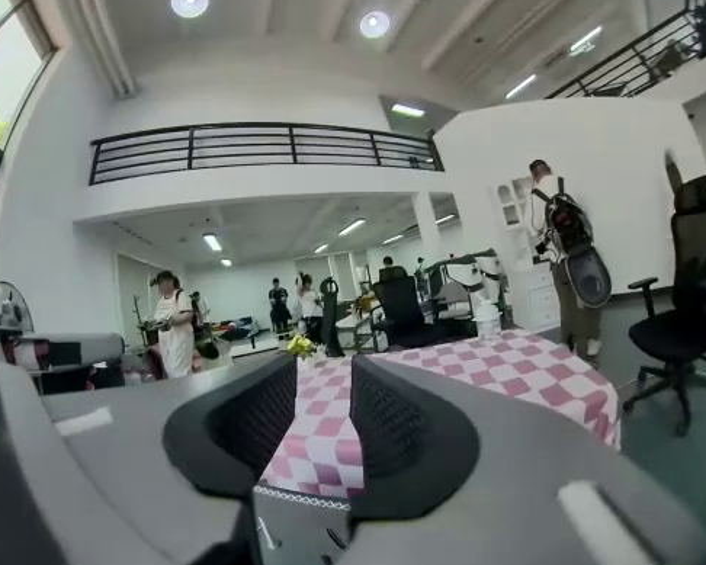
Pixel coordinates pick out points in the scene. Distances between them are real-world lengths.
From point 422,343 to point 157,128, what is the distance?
177.35 inches

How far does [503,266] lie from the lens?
3.03 metres

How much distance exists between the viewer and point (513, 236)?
263.9 centimetres

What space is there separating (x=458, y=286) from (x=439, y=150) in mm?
3066

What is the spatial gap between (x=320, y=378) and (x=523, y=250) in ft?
10.15

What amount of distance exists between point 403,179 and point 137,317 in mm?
5505

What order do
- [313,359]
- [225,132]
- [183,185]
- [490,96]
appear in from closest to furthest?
[313,359] < [183,185] < [225,132] < [490,96]

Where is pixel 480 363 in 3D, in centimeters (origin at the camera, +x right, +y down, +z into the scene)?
(42.8, 27.9, 68.7)

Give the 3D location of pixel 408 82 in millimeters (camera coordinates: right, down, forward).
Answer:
(1479, -4657, 3892)

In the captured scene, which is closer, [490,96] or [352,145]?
[352,145]

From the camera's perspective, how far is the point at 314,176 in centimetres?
281.8

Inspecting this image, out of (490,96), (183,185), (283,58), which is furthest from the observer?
(490,96)

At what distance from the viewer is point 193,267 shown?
5.34m

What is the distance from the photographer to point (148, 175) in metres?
1.87

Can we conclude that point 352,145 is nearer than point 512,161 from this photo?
No

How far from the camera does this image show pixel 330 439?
1.568 feet

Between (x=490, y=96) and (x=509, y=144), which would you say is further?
(x=490, y=96)

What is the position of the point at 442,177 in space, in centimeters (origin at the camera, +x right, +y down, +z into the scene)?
(184.7, -205.1, 398.6)

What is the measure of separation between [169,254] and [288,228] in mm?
3330

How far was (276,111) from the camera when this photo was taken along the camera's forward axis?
110.66 inches

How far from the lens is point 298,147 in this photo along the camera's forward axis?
295.1 cm

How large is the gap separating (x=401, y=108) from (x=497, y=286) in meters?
4.45

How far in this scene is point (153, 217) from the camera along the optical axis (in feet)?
8.49
